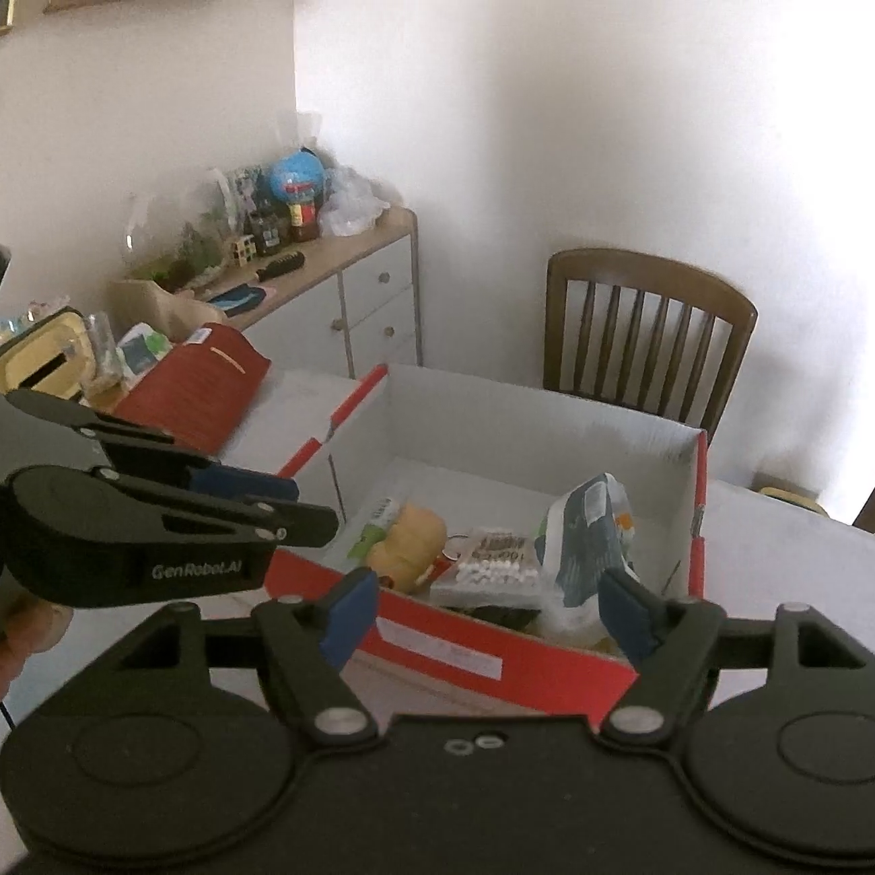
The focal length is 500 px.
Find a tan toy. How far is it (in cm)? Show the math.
Location: (413, 542)
Edges: (388, 532), (431, 562)
Apparent span = sqrt((431 - 388)^2 + (562 - 532)^2) = 52 px
Physical span ≈ 3.8 cm
Distance = focal length * physical span / apparent span = 500 * 3.8 / 52 = 36.5 cm
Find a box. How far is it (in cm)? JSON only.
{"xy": [476, 451], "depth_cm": 45.0}
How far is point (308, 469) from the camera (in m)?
0.341
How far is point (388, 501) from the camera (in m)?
0.426
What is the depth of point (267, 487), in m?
0.213
